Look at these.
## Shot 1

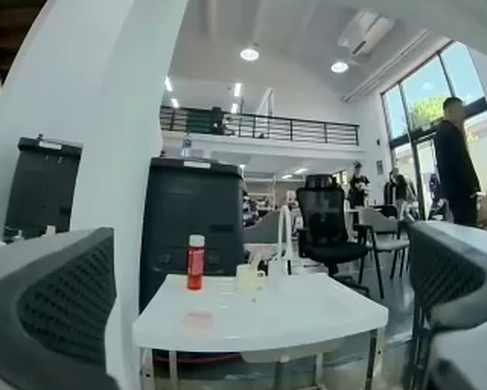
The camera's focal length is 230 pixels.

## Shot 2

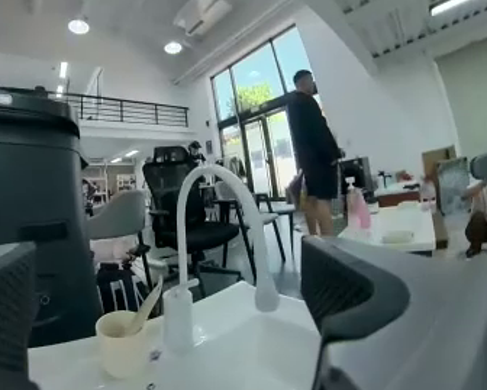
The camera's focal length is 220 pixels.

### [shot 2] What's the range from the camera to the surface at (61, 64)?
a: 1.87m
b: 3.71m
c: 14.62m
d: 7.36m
b: 3.71m

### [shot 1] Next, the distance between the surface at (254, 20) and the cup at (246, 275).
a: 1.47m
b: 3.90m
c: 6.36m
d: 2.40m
c: 6.36m

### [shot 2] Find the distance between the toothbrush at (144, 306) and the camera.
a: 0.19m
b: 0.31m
b: 0.31m

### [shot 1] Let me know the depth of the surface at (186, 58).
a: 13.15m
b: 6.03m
b: 6.03m

